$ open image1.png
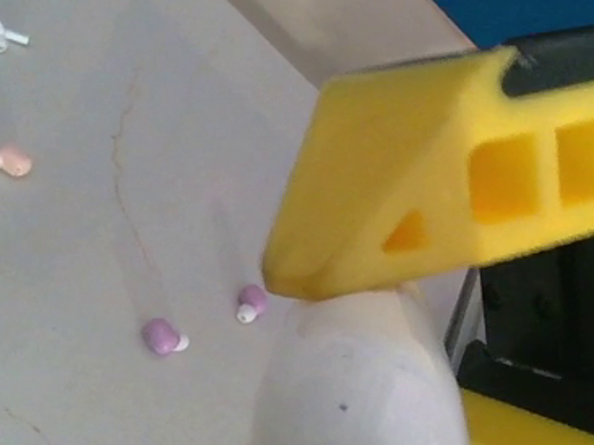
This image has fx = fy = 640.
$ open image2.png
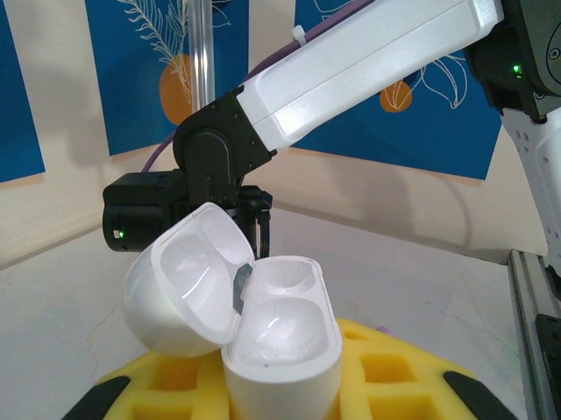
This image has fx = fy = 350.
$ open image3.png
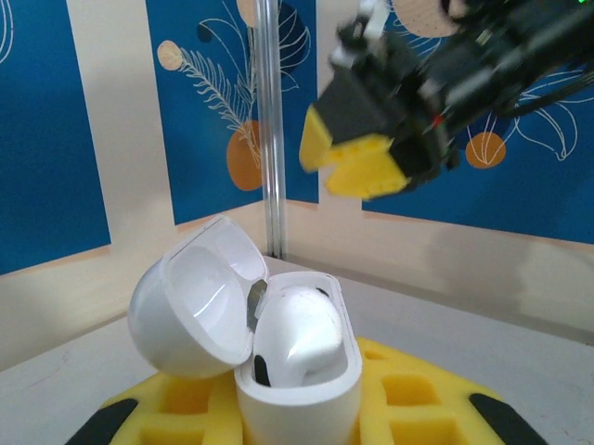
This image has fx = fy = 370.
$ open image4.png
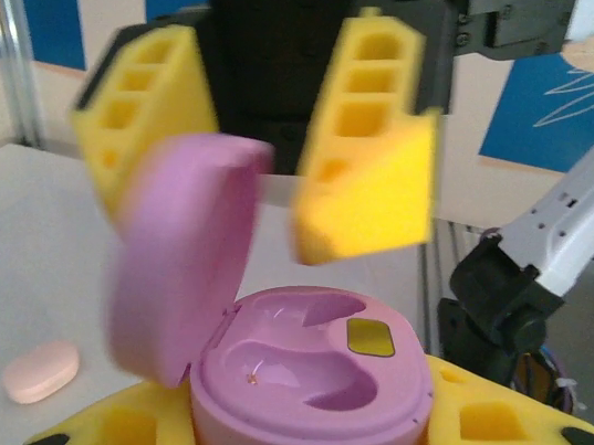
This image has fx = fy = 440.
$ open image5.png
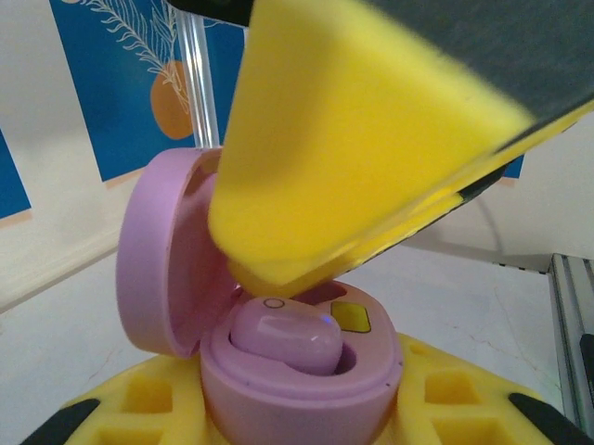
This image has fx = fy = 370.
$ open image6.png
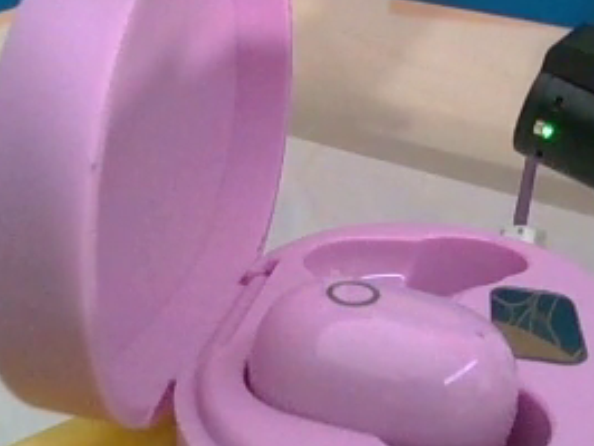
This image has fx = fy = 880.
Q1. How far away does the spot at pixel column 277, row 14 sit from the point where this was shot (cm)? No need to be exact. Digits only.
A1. 10

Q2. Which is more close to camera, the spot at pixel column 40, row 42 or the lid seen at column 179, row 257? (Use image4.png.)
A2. lid seen at column 179, row 257

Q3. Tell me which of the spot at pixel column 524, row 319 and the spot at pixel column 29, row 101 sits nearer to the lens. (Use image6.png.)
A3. spot at pixel column 29, row 101

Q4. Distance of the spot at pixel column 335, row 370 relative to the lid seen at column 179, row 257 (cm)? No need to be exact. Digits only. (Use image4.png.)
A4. 3

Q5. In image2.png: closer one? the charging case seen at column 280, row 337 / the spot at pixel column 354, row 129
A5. charging case seen at column 280, row 337

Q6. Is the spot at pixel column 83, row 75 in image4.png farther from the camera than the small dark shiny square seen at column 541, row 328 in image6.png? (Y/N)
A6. Y

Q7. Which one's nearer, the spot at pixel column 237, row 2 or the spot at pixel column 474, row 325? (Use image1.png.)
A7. spot at pixel column 474, row 325

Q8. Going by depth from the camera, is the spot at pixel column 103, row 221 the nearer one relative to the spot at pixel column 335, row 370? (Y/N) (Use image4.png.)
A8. N

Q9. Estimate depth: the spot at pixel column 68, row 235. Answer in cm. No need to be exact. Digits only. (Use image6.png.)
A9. 6

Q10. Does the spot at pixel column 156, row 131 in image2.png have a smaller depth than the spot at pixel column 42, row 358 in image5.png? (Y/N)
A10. N

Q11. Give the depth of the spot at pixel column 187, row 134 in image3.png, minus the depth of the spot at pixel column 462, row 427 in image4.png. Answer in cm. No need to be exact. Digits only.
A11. 64

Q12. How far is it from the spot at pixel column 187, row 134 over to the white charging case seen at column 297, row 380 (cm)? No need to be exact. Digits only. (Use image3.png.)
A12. 71

